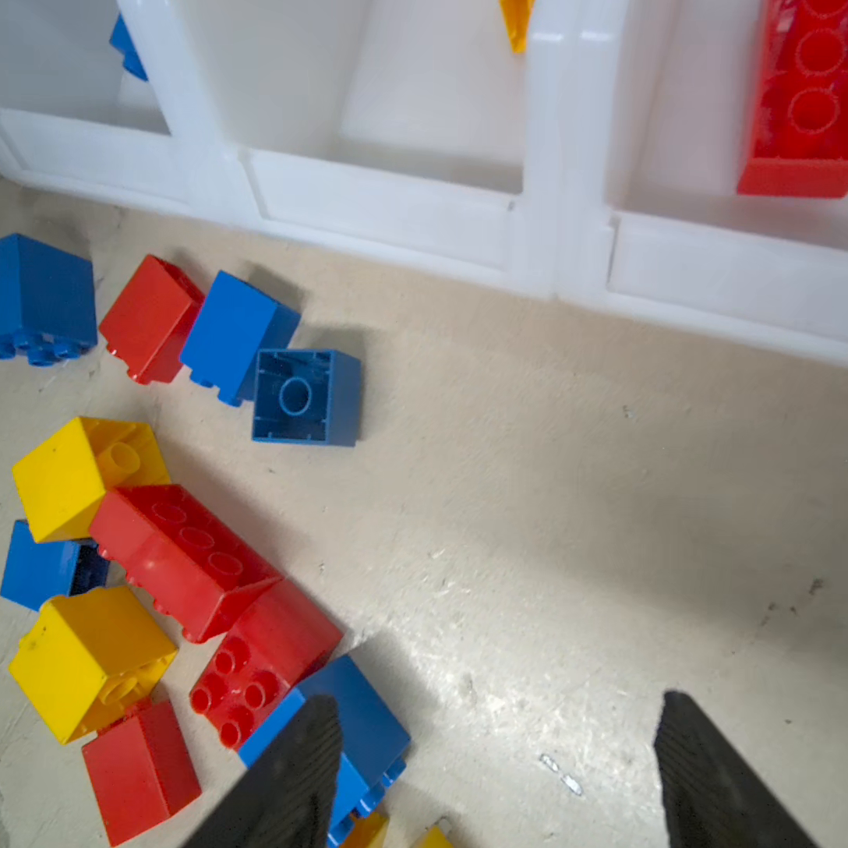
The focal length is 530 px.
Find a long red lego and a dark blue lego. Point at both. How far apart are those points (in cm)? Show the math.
Long red lego: at (203, 576), depth ≈ 18.4 cm
Dark blue lego: at (26, 287), depth ≈ 21.9 cm
Gap in the image plane ≈ 13.9 cm
Depth gap = 21.9 − 18.4 = 3.5 cm
Distance = √(gap in the image plane² + depth gap²) = √(13.9² + 3.5²) = 14.3 cm
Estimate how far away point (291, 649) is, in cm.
19.1
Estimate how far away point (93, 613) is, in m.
0.209
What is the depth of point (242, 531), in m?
0.218
